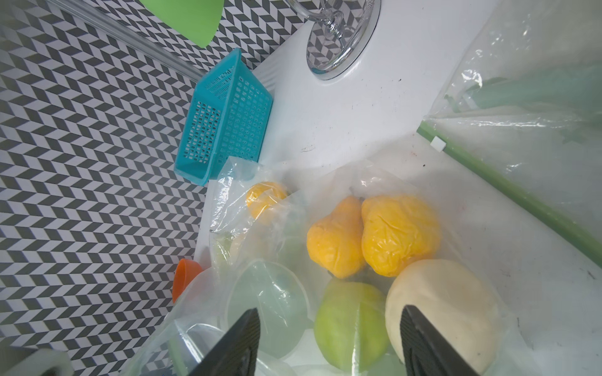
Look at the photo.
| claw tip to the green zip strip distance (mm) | 175 |
